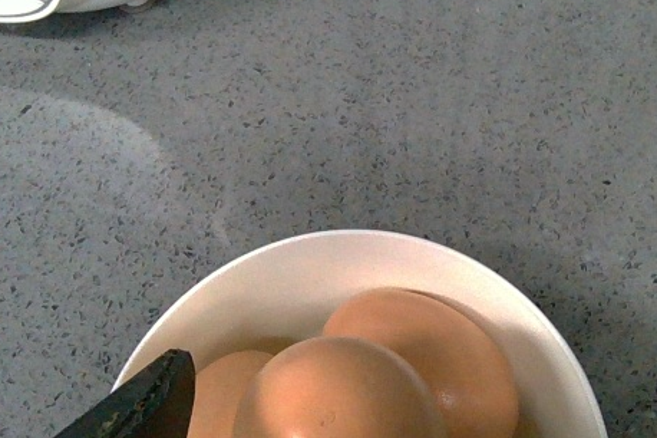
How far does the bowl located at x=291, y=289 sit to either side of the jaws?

For the bowl located at x=291, y=289: 3.0 centimeters left.

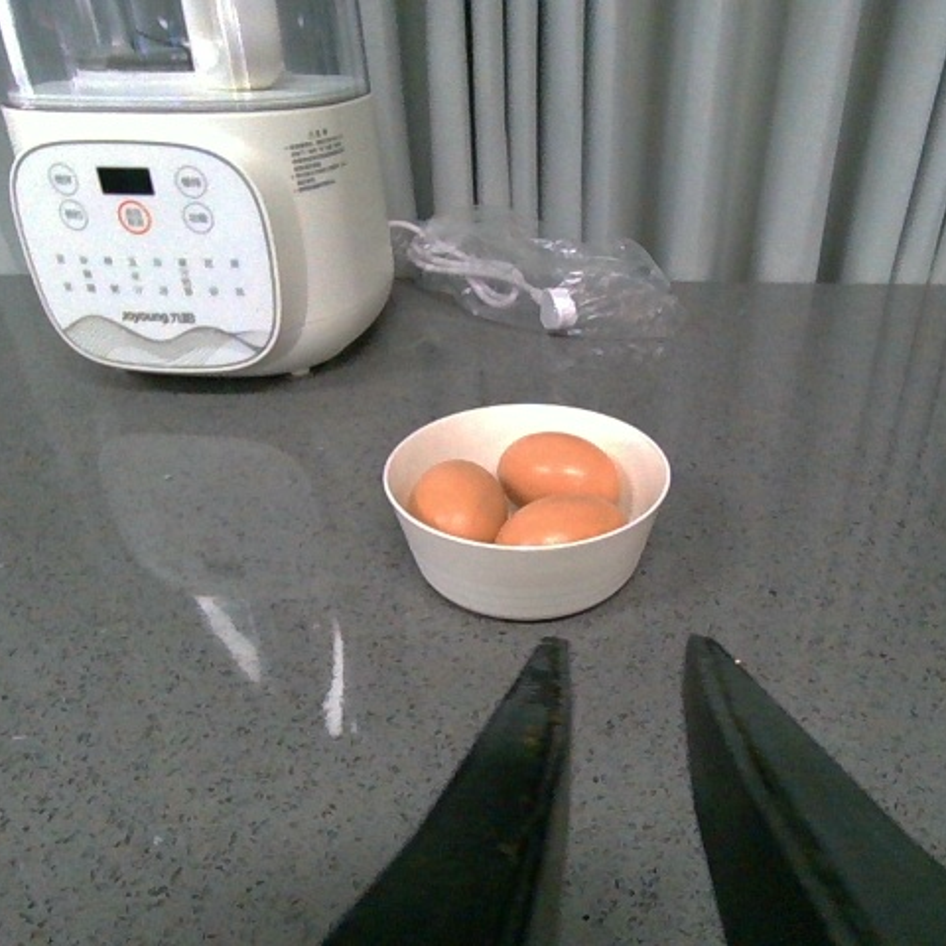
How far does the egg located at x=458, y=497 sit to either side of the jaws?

For the egg located at x=458, y=497: 4.4 centimeters left.

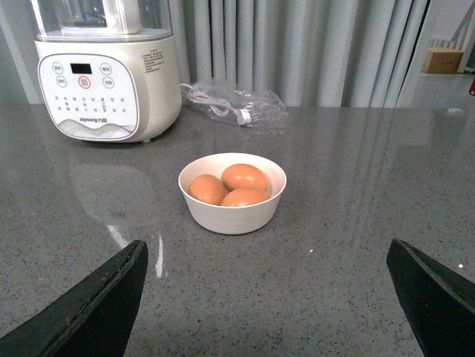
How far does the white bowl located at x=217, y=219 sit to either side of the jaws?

For the white bowl located at x=217, y=219: 3.0 centimeters left.

